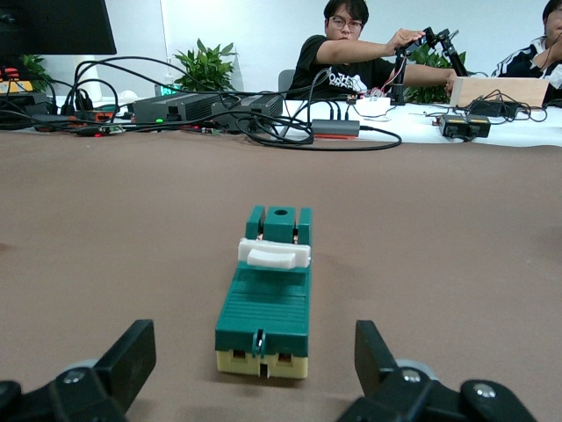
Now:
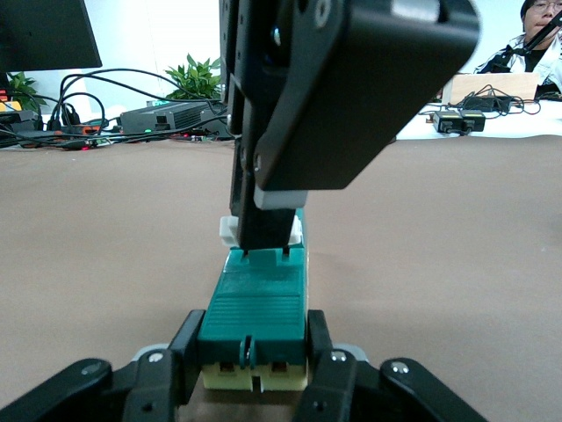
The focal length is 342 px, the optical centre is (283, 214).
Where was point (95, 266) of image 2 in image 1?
[114, 255]
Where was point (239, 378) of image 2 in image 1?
[249, 364]
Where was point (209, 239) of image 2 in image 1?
[220, 234]
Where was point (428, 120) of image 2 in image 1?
[434, 123]
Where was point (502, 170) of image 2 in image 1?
[501, 179]
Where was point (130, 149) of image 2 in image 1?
[142, 138]
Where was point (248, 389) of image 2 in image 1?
[256, 374]
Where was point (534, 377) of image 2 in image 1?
[503, 375]
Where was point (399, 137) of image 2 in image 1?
[404, 140]
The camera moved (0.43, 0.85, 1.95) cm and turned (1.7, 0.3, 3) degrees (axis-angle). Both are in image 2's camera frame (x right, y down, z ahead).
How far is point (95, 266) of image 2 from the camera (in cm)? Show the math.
In image 1: (114, 255)
Lens distortion: small
Corrected for the turn = (114, 255) rotated by (-1.7, -0.3, -3) degrees = (114, 274)
Disparity in x = 114 - 95 = 19 px
Pixels from centre = 114 - 283 = -169 px
Depth = (focal length × move right - pixels from centre × move ahead) / disparity = (342 × 0.43 - (-169) × 1.95) / 19 = (147.06 - (-329.55)) / 19 = 476.61 / 19 = 25.1 cm
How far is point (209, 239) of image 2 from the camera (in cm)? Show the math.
In image 1: (220, 234)
Lens distortion: small
Corrected for the turn = (220, 234) rotated by (-1.7, -0.3, -3) degrees = (219, 248)
Disparity in x = 219 - 209 = 10 px
Pixels from centre = 219 - 283 = -64 px
Depth = (focal length × move right - pixels from centre × move ahead) / disparity = (342 × 0.43 - (-64) × 1.95) / 10 = (147.06 - (-124.8)) / 10 = 271.86 / 10 = 27.2 cm
